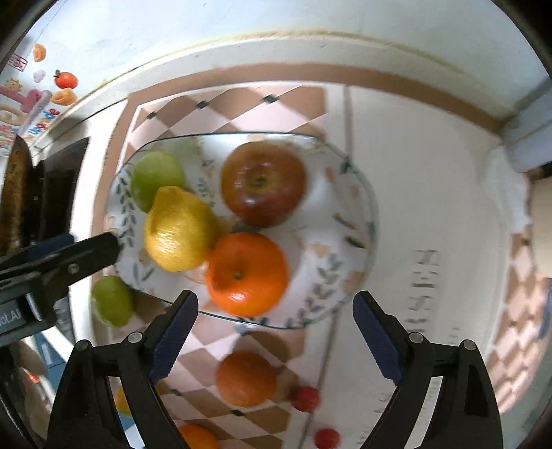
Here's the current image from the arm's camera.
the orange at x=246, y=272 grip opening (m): 0.059
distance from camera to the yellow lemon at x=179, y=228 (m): 0.135
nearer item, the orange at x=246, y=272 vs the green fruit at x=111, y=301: orange
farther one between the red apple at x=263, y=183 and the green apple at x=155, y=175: green apple
